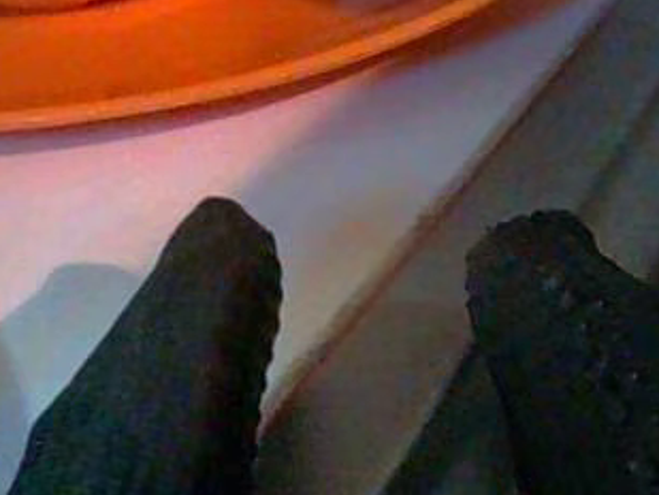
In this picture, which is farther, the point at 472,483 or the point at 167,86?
the point at 167,86

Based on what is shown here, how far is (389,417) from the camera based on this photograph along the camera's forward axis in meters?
0.101

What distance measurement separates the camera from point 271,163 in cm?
14.8

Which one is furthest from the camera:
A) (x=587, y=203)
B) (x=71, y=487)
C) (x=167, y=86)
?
(x=167, y=86)

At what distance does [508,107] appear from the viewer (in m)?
0.154

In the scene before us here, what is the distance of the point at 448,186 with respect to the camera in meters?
0.139

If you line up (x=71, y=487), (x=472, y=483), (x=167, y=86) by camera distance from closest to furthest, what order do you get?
(x=71, y=487) → (x=472, y=483) → (x=167, y=86)

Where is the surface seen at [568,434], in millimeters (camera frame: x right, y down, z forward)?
(21, 16, 75)

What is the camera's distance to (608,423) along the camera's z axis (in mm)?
68

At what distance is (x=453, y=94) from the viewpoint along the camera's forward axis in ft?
0.521

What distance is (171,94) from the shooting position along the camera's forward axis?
149mm

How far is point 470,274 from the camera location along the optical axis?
10.9 cm

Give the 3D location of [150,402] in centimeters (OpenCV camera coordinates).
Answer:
(-1.5, 1.2, 7.0)

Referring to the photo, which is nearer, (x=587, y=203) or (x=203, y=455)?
(x=203, y=455)

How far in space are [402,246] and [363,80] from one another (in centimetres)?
4.8

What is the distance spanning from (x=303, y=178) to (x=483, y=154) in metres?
0.031

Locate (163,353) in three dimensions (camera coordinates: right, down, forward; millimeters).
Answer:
(-15, 9, 76)

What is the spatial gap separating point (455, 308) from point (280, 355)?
0.024m

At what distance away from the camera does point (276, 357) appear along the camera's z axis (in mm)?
116

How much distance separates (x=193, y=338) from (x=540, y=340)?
34mm

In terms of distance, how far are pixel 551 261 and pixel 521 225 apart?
14mm

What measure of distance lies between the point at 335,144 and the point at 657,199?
0.179 feet

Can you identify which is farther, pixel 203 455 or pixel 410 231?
pixel 410 231
